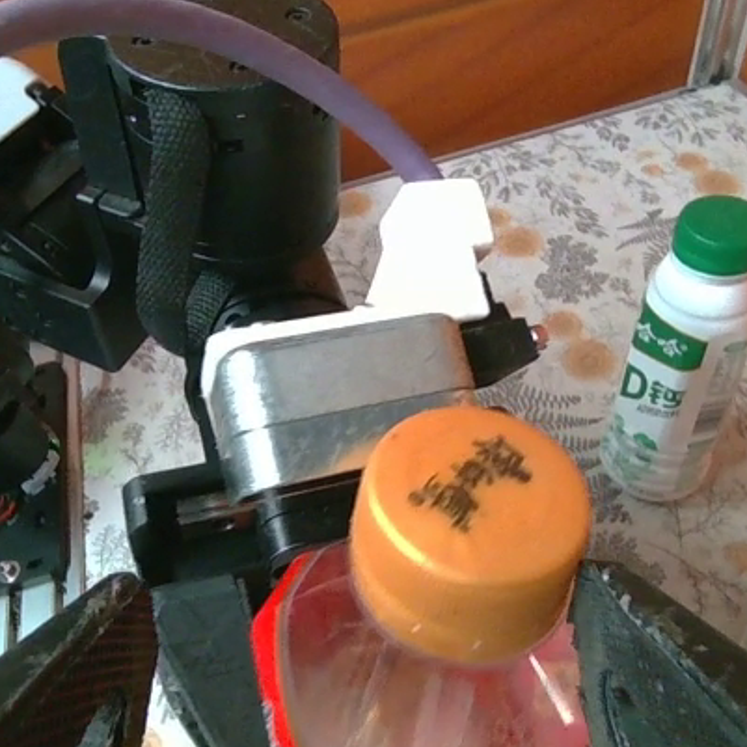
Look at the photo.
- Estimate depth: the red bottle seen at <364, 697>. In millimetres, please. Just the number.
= 118
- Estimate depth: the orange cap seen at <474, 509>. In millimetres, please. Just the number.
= 92
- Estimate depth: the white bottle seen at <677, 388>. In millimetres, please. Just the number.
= 377
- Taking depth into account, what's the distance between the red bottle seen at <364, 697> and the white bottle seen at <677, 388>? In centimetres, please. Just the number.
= 31.2
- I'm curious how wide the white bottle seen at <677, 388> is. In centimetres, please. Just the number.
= 5.5
